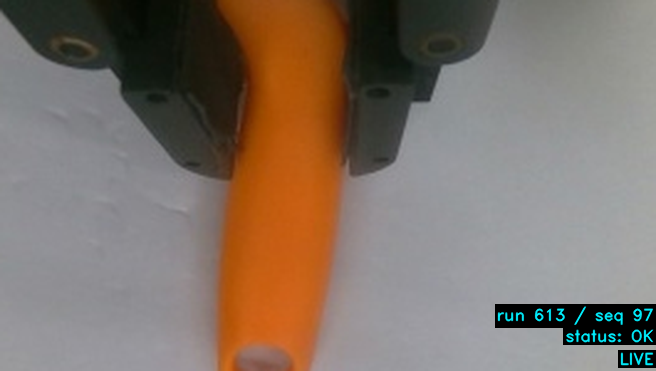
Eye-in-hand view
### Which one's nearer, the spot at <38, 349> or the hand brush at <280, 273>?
the hand brush at <280, 273>

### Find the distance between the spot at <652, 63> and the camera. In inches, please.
4.3 inches

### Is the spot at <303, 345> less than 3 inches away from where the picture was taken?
no

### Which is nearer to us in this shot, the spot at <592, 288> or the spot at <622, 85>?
the spot at <622, 85>

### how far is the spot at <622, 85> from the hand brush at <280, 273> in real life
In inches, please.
3.2 inches

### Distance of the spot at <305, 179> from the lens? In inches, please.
3.8 inches

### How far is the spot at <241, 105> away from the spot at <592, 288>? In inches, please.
4.0 inches

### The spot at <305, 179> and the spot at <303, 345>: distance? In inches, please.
1.7 inches

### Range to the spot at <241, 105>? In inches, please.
3.7 inches

